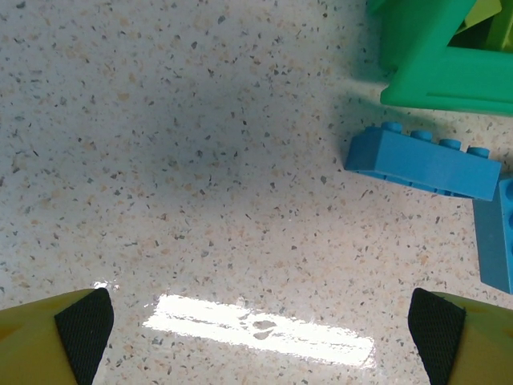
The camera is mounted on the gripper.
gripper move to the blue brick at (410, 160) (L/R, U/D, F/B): right by 2.7 inches, up by 0.8 inches and forward by 2.6 inches
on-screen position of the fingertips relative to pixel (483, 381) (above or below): above
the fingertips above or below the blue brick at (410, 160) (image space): below
